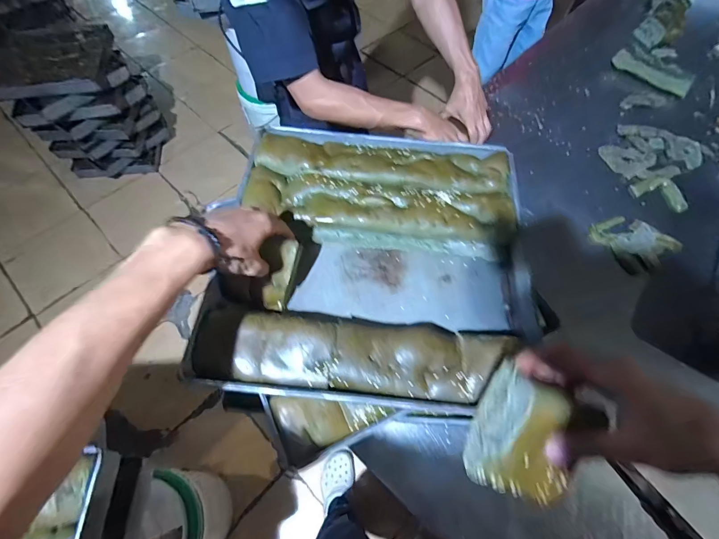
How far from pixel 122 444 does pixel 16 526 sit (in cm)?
130.5

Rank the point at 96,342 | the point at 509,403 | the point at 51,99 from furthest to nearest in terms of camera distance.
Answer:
1. the point at 51,99
2. the point at 509,403
3. the point at 96,342

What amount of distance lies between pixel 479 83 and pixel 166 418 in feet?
4.94

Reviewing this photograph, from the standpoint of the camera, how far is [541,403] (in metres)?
0.27

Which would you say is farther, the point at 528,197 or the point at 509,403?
the point at 528,197

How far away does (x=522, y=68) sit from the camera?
97.4 centimetres

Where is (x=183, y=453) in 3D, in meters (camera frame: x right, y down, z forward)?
(-0.674, 0.705, 1.311)

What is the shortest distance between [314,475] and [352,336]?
110.5 centimetres

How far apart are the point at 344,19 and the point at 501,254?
60.9 cm

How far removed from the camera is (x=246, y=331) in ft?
1.31

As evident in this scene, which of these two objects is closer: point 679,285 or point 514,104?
point 679,285

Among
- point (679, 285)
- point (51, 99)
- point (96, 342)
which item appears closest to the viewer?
point (96, 342)

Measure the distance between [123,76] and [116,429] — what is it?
1.60m

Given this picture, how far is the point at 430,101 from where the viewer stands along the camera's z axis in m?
2.49

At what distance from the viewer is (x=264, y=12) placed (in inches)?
21.94

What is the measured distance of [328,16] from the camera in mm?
670

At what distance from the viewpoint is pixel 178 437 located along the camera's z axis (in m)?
1.31

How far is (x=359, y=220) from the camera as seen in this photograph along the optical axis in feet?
1.61

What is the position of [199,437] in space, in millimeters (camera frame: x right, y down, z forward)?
(-630, 661, 1344)

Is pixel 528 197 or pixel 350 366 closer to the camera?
pixel 350 366

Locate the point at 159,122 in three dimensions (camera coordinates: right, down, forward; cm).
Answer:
(-120.5, -88.3, 205.7)

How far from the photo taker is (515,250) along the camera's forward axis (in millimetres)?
482

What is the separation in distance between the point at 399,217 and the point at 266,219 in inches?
7.64
